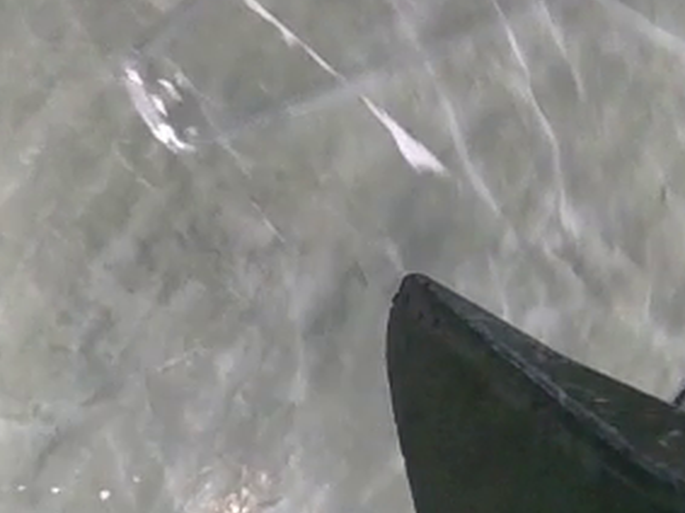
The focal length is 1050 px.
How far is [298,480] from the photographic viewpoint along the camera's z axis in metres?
0.343

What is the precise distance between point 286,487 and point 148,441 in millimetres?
46

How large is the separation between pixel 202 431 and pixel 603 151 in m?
0.160

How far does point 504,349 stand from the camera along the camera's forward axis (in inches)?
4.58

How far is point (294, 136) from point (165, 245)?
5.5 centimetres

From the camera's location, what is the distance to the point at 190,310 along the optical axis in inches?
13.16

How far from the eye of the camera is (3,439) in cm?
32.1

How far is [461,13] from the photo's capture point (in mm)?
354

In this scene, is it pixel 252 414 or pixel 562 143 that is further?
pixel 562 143

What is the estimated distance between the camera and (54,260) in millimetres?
325

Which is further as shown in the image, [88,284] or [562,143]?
[562,143]

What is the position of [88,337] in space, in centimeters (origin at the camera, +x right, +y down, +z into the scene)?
(-8.1, 2.6, 32.7)

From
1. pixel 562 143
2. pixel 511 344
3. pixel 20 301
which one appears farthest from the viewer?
pixel 562 143

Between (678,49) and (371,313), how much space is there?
0.136m

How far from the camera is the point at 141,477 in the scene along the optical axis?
0.331 m

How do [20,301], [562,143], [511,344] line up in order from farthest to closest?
[562,143]
[20,301]
[511,344]

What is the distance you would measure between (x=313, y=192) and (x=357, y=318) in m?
0.043

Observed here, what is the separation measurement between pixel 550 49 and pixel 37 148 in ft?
0.564

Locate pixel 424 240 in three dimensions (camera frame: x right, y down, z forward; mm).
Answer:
(25, -6, 351)

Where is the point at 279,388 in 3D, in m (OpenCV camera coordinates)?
(-0.021, 0.042, 0.341)

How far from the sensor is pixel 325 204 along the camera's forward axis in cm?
34.4

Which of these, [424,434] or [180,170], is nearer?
[424,434]

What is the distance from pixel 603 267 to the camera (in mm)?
365
